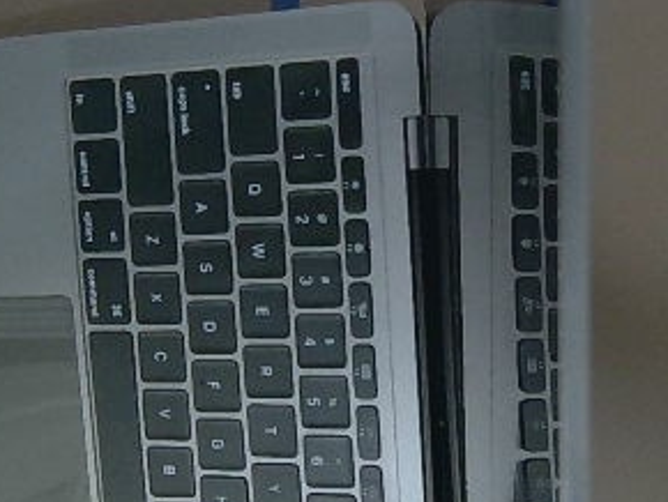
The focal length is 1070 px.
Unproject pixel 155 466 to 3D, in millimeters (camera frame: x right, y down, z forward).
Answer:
(-63, 78, 392)

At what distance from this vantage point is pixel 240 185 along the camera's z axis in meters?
0.385

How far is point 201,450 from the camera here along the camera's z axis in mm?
390

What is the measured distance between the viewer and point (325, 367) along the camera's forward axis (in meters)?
0.384

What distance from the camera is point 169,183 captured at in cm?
38.8

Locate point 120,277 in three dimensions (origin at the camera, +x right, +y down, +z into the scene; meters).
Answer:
(-0.074, 0.010, 0.391)

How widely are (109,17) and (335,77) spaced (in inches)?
3.23

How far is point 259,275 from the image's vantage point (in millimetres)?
386

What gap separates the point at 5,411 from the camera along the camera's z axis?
0.398 meters

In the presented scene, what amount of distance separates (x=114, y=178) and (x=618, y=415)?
20.0 cm

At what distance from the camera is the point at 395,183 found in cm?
37.8

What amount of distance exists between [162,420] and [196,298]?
4.6 centimetres

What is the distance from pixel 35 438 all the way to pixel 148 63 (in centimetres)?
13.9

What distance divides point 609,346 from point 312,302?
0.358 feet

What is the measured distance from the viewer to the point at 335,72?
0.380m

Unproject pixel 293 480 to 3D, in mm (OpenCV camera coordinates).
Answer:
(-14, 83, 387)

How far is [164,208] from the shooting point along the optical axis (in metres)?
0.389

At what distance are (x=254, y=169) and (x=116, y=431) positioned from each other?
0.349 ft
